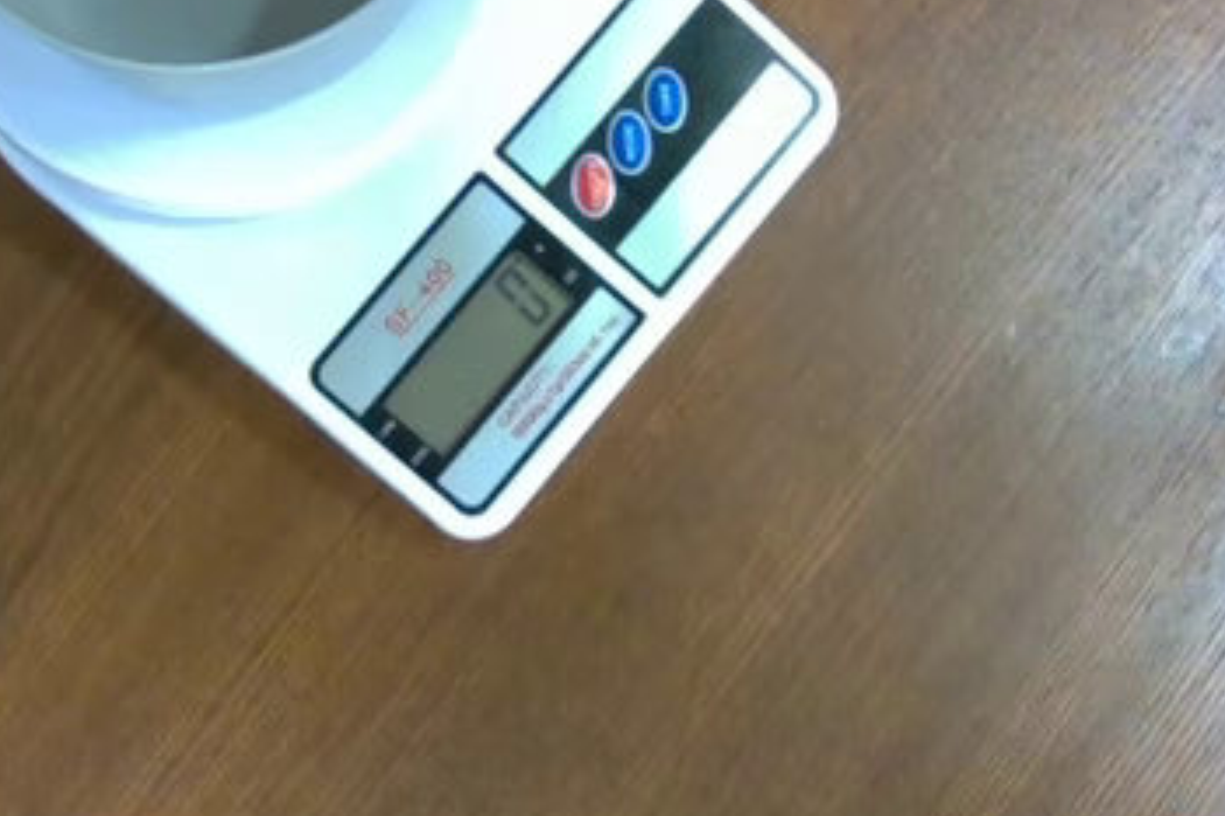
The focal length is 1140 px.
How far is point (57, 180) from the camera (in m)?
0.28
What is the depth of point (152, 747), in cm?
29.7
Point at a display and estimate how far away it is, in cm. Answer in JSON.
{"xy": [512, 313], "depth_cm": 28.5}
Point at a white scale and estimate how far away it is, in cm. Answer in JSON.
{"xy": [498, 197], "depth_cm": 28.4}
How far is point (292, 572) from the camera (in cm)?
30.0
